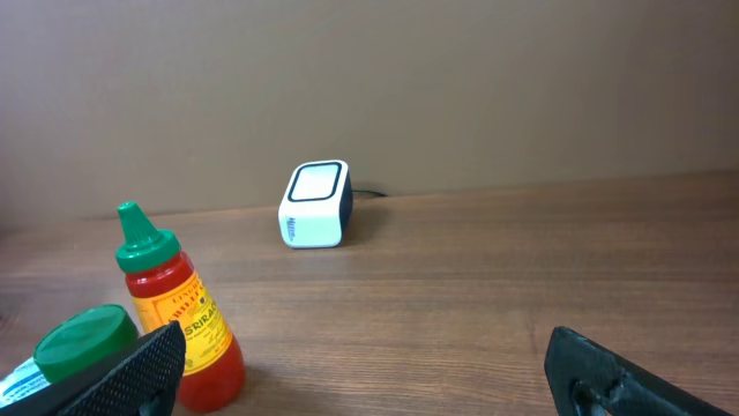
**Question:** Does the bottle located at column 168, row 290 sit on the left-hand side of the gripper in this picture? Reply YES or NO.
**Answer:** YES.

**Question:** How far away from the viewer does the bottle located at column 168, row 290 sit?
**Answer:** Estimated at 0.262 m.

